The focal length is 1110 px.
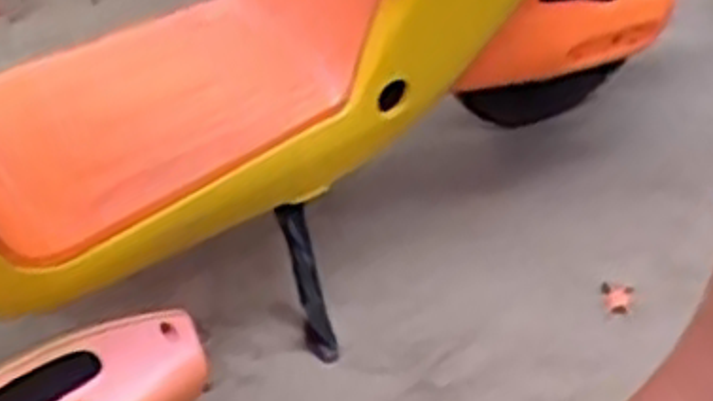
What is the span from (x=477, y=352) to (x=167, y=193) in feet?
1.305

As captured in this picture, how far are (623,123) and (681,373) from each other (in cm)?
121.6

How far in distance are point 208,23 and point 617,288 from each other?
544 millimetres

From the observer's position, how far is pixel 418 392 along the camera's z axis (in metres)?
1.189

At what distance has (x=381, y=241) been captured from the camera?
1.375 metres

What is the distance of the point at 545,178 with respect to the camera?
1.482 m

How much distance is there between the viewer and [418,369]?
3.987ft

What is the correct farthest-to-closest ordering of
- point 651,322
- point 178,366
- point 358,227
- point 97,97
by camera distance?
point 358,227
point 651,322
point 97,97
point 178,366

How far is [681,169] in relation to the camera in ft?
4.727

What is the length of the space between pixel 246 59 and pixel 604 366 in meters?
0.497

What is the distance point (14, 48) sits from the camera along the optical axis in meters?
1.870

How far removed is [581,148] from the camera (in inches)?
60.27

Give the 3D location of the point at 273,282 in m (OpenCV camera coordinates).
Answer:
(-0.101, 0.100, 1.347)

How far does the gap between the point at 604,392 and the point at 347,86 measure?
0.414 meters

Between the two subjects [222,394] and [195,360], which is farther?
[222,394]

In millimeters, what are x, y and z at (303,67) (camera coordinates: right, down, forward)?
(-57, -139, 1182)

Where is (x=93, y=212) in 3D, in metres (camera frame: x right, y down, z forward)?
(-0.247, 0.010, 1.026)

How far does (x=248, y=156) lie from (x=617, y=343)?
452 millimetres

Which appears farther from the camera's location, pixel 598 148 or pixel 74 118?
pixel 598 148

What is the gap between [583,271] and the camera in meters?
1.327

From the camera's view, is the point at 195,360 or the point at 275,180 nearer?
the point at 195,360

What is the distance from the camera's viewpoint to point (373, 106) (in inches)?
46.44

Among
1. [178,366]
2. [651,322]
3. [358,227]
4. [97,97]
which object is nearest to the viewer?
[178,366]
